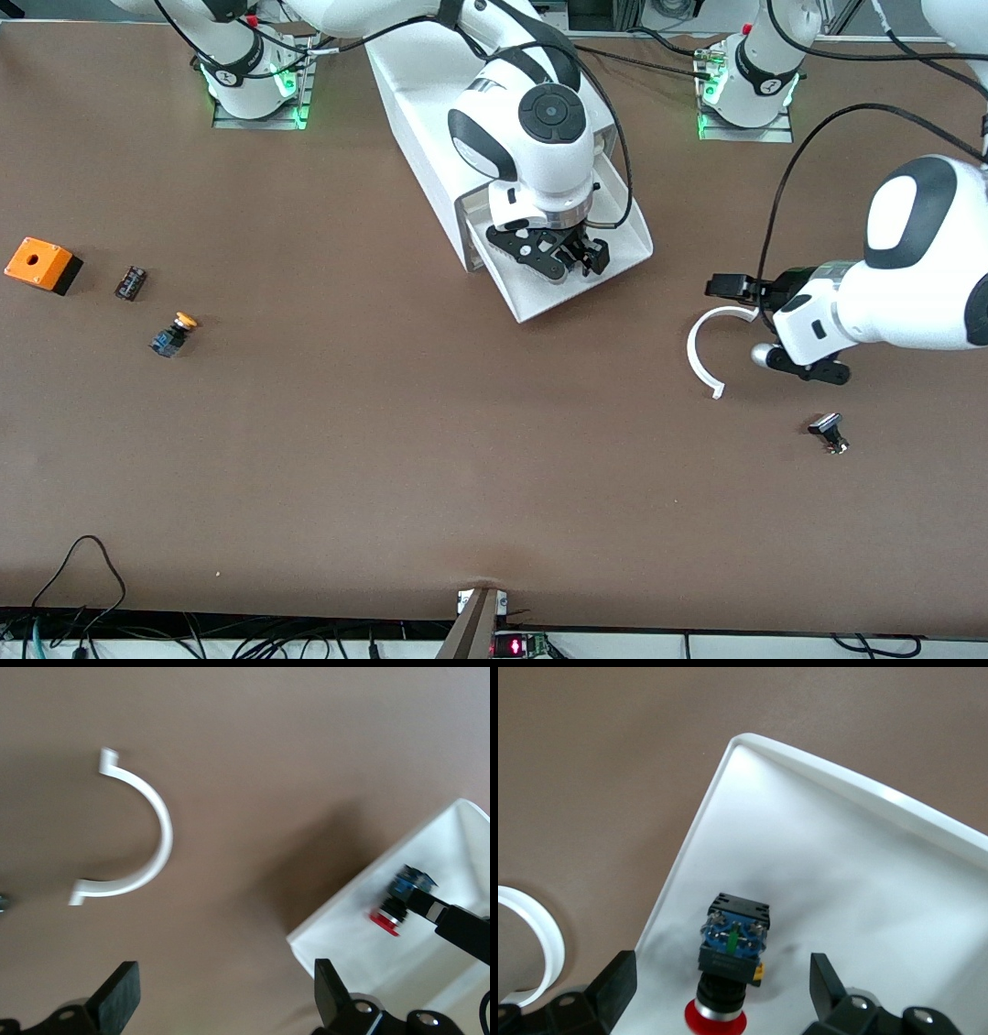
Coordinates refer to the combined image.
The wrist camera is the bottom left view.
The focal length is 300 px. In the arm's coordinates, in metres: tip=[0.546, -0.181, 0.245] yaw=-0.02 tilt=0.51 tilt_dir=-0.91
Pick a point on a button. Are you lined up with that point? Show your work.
Button: pixel (393, 905)
Spot straight below the gripper: (172, 818)
Gap right in the image ≈ 0.221 m
Gap up in the image ≈ -0.080 m
Image right, in the arm's axes = (cos(yaw), sin(yaw)) = (cos(-0.02), sin(-0.02)) = (1.000, -0.020)
Image up, in the arm's axes = (-sin(yaw), cos(yaw)) = (0.020, 1.000)
Move = gap right × image right + gap up × image up = 0.221 × (1.000, -0.020) + (-0.080) × (0.020, 1.000) = (0.219, -0.084) m
Goal = tip + move = (0.546, -0.181) + (0.219, -0.084) = (0.765, -0.265) m
Length of the move = √(0.219² + (-0.084)²) = 0.235 m
Lined up (within 0.02 m)? 0.235 ≥ 0.02, so no
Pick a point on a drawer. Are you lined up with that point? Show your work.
Drawer: pixel (344, 927)
Spot straight below the gripper: (172, 818)
Gap right in the image ≈ 0.171 m
Gap up in the image ≈ -0.113 m
Image right, in the arm's axes = (cos(yaw), sin(yaw)) = (cos(-0.02), sin(-0.02)) = (1.000, -0.020)
Image up, in the arm's axes = (-sin(yaw), cos(yaw)) = (0.020, 1.000)
Move = gap right × image right + gap up × image up = 0.171 × (1.000, -0.020) + (-0.113) × (0.020, 1.000) = (0.169, -0.116) m
Goal = tip + move = (0.546, -0.181) + (0.169, -0.116) = (0.715, -0.297) m
Length of the move = √(0.169² + (-0.116)²) = 0.205 m
Lined up (within 0.02 m)? 0.205 ≥ 0.02, so no
